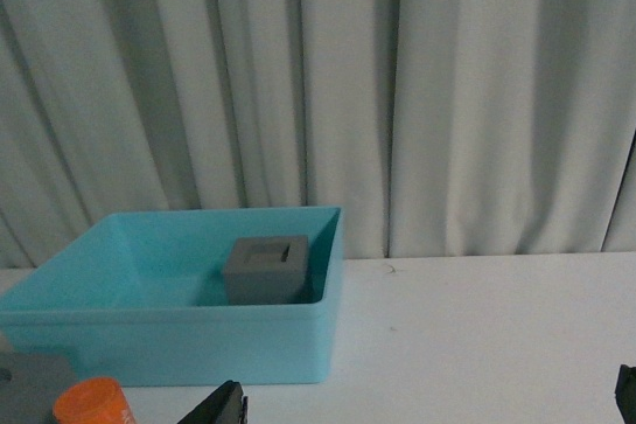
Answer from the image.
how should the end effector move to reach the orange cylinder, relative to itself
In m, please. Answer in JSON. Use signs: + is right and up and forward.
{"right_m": -0.218, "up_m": -0.186, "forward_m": 0.170}
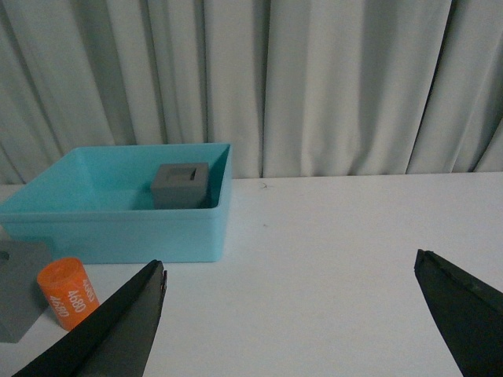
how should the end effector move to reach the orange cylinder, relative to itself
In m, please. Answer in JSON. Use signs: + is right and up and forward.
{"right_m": -0.215, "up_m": -0.187, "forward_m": 0.169}
